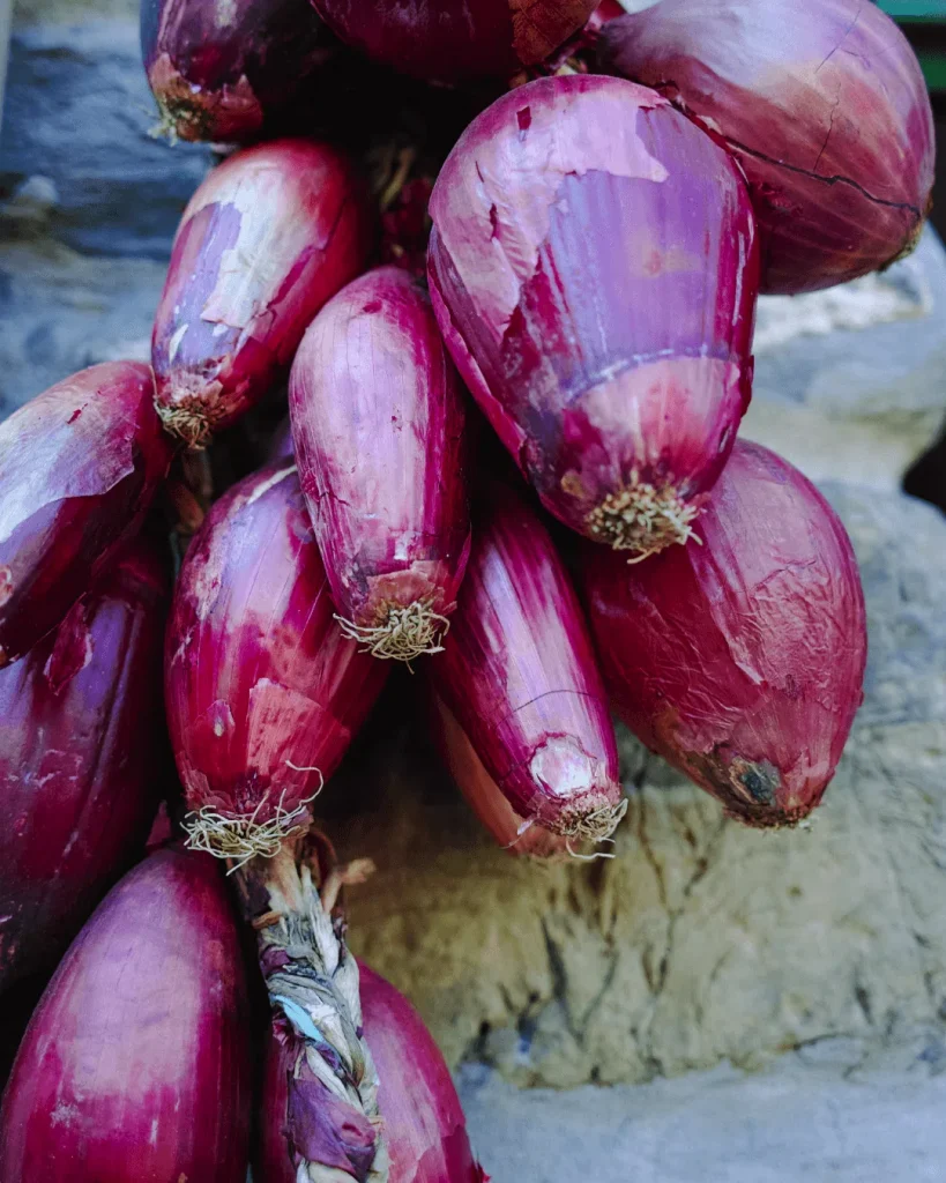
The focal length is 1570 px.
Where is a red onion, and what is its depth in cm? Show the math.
Location: (600, 299)
Edge pixels: (557, 80), (649, 551)
Span in pixels = sqrt((649 - 557)^2 + (551 - 80)^2) = 480 px
Real span: about 9.5 cm
Depth = focal length * real span / span in pixels = 1570 * 9.5 / 480 = 31.1 cm
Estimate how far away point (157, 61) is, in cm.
38.4
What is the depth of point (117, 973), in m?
0.332
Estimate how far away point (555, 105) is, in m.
0.327
